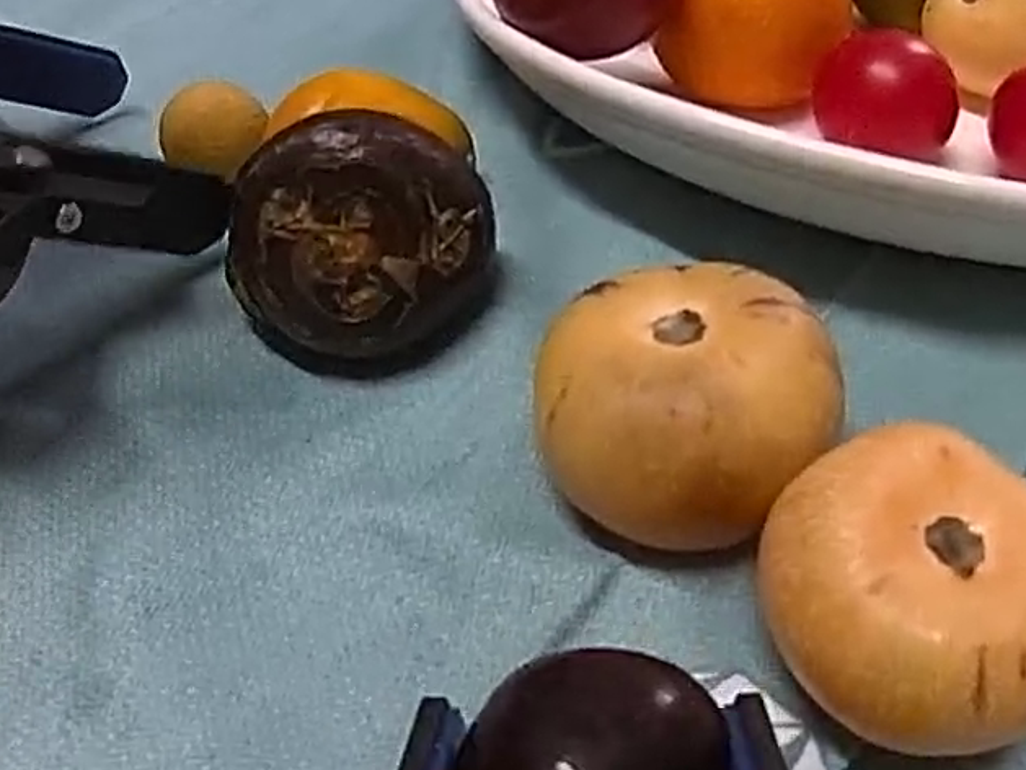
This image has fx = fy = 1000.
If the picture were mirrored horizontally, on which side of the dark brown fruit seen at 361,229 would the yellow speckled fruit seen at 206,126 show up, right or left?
right
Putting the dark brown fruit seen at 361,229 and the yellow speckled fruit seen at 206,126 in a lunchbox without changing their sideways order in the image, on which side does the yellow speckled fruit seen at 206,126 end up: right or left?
left
